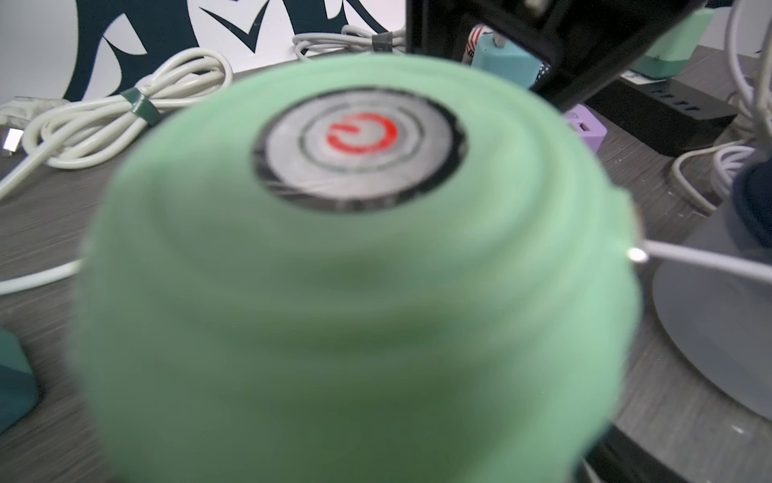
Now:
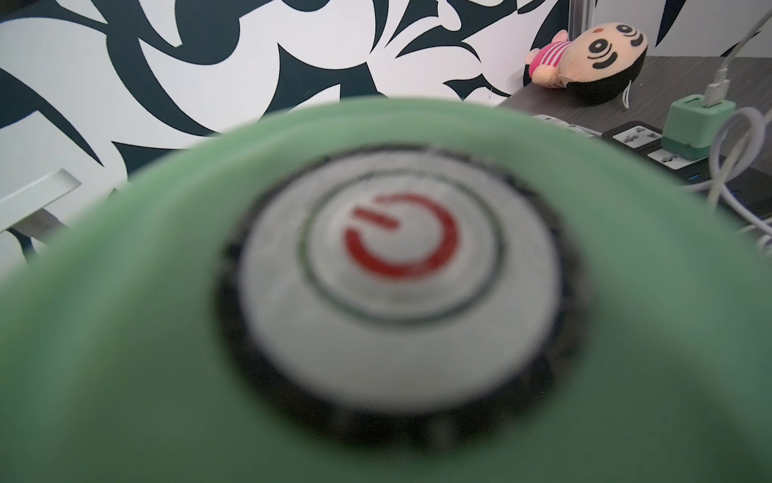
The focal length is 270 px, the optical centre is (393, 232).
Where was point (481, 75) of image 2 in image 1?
out of view
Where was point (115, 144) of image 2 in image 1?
out of view
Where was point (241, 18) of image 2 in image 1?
out of view
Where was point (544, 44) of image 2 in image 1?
out of view
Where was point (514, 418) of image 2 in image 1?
moved
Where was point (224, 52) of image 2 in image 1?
out of view
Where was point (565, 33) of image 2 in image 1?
out of view
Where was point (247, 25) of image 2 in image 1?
out of view
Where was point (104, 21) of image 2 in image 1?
out of view
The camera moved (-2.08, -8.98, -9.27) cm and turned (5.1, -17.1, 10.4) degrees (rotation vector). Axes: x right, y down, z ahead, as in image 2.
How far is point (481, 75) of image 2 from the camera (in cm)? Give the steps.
Match in image 1: out of view, so can't triangulate
Depth by eye ≈ 57.9 cm
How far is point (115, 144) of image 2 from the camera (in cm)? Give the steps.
Match in image 1: out of view, so can't triangulate
Depth by eye ≈ 35.6 cm
